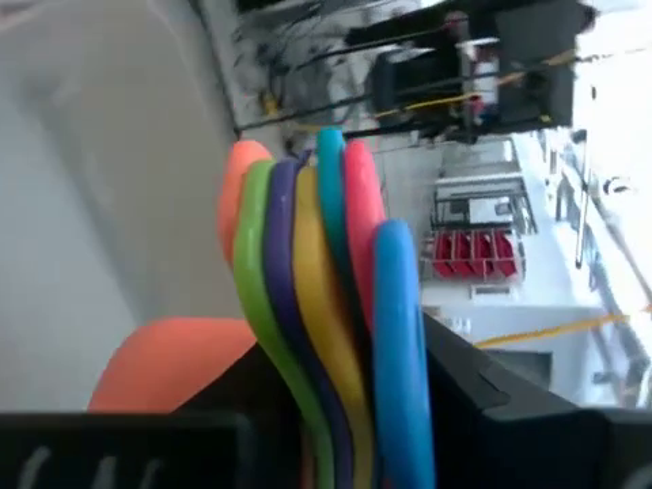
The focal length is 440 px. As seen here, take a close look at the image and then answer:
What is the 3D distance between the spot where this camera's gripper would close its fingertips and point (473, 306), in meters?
5.000

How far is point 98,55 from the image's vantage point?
180mm

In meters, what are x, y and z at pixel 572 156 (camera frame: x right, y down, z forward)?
(2.282, -0.814, 4.191)

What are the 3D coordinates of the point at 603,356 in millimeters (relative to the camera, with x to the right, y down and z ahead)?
(2784, 1127, 4535)

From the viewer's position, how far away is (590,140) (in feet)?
12.294

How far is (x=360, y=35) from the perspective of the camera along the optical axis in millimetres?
2794

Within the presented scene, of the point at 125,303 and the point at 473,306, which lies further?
the point at 473,306

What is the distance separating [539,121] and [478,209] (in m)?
2.601

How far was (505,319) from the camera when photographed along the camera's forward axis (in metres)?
4.723

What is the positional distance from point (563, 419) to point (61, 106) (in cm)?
19.2

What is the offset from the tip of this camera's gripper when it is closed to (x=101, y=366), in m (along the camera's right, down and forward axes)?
(-0.104, 0.035, 0.078)

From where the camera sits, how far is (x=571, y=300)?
14.732 feet

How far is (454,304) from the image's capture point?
192.81 inches

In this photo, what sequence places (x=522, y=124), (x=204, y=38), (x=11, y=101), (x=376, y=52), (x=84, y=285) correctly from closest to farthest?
(x=11, y=101) < (x=84, y=285) < (x=204, y=38) < (x=522, y=124) < (x=376, y=52)

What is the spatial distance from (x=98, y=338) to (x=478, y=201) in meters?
4.919

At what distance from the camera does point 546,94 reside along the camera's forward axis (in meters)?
2.213

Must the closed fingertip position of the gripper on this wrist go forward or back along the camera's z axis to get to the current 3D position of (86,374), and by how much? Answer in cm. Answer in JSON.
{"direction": "forward", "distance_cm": 7.1}

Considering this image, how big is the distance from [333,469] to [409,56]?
294.4 centimetres

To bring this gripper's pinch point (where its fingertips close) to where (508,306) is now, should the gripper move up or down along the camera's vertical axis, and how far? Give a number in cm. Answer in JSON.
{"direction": "down", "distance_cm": 62.7}

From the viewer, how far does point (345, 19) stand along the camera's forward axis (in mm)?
2622

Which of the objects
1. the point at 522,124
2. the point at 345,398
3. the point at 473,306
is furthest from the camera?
the point at 473,306

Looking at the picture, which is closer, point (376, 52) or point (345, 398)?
point (345, 398)

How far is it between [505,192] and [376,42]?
258.2cm

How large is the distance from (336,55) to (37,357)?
2.887m

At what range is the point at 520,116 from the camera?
2.276 meters

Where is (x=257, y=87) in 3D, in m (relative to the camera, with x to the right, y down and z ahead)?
(-0.355, -0.805, 2.234)

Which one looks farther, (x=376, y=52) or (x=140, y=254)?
(x=376, y=52)
